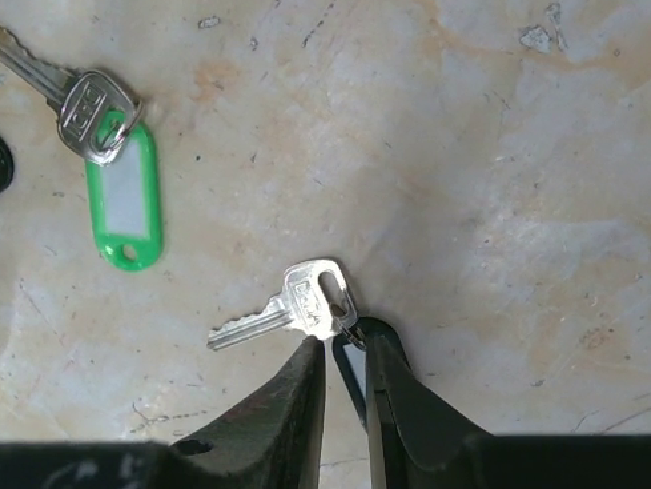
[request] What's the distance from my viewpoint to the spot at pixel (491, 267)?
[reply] 15.1 centimeters
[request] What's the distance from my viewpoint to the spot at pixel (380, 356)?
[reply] 12.0 centimeters
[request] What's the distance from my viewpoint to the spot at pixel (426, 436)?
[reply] 7.5 centimeters
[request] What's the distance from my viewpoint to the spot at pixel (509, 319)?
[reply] 15.4 centimeters
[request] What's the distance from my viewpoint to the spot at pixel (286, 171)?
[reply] 15.3 centimeters
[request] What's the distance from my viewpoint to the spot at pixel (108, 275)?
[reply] 17.4 centimeters
